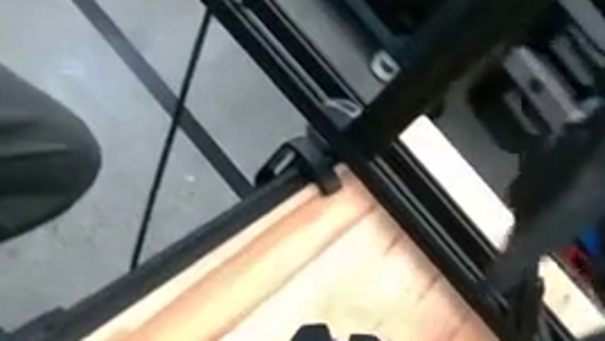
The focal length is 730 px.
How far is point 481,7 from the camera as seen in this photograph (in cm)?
57.7

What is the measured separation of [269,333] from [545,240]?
32.8 cm

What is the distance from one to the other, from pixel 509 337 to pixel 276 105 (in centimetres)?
153.7

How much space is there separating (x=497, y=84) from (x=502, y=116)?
1.2cm

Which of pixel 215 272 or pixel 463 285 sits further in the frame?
pixel 463 285

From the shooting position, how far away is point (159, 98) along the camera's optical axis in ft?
6.193

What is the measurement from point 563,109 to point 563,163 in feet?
0.086

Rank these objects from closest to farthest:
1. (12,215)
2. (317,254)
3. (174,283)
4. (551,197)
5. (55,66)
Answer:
(551,197) < (174,283) < (317,254) < (12,215) < (55,66)

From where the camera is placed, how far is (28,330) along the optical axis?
0.369 meters

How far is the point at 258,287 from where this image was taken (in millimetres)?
531

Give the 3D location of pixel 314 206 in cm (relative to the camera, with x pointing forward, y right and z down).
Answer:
(62.7, 1.0, 3.2)

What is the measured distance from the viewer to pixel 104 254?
4.910 feet

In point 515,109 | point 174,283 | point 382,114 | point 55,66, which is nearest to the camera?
point 515,109

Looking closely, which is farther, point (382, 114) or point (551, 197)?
point (382, 114)

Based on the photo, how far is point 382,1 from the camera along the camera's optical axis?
2633 mm

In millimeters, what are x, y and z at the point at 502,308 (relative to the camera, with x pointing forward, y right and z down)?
(669, 183, 128)

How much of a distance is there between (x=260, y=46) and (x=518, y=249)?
52.6 centimetres

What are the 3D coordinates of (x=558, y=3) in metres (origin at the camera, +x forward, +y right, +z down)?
(0.254, 0.086, -0.055)

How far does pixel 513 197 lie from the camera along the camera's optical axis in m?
0.266

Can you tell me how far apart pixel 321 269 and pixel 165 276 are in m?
0.144

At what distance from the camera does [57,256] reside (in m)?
1.428

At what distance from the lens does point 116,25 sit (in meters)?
1.957

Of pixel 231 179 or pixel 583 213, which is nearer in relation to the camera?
pixel 583 213
